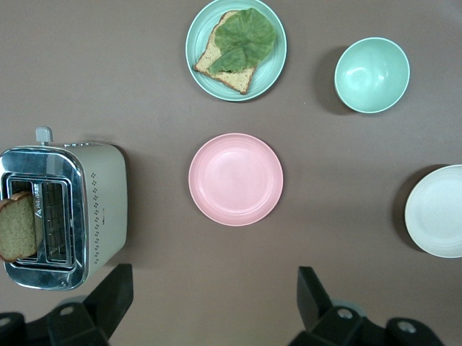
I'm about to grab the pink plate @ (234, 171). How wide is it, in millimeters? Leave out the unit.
199
